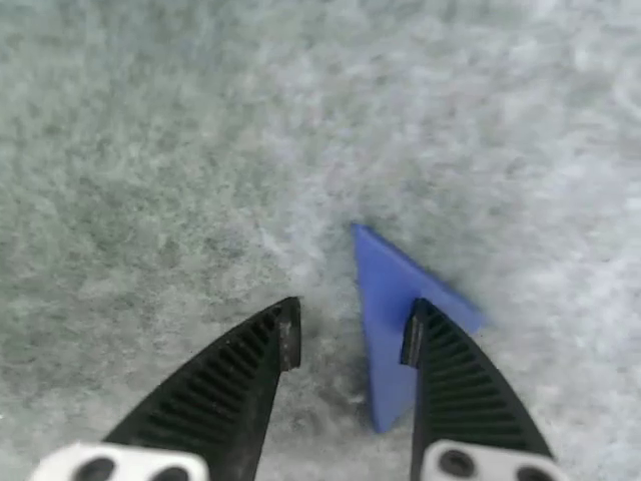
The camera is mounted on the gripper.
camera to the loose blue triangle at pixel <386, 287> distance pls 5.6 inches.
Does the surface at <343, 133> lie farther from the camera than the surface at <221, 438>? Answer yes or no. Yes.
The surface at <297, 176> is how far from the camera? 5.5 inches.
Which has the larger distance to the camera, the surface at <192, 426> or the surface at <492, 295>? The surface at <492, 295>.
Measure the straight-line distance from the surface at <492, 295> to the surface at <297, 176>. 3.3 inches.
